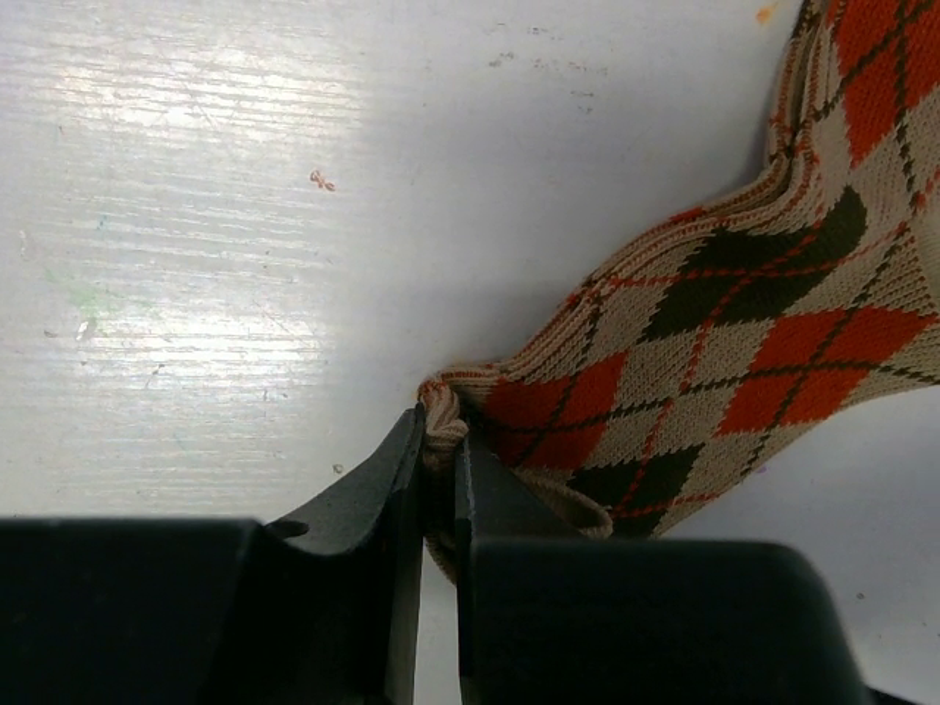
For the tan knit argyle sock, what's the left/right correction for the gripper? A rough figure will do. Approximately 8 centimeters to the right.
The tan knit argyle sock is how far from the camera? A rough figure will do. Around 14 centimeters.
